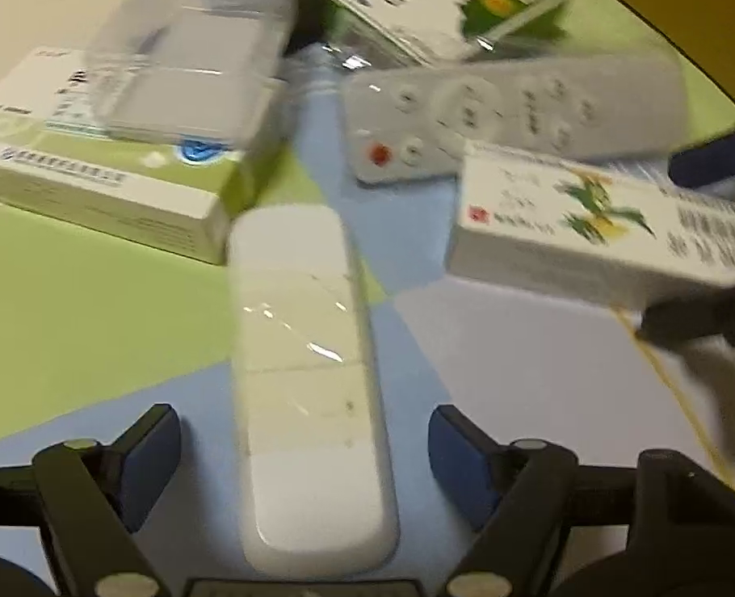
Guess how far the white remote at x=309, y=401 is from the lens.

15 cm

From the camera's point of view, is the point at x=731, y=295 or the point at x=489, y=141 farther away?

the point at x=489, y=141

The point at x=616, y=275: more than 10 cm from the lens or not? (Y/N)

Y

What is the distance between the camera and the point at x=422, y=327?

19 cm

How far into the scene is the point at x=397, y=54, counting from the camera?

21 cm

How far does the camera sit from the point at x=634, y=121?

22 cm

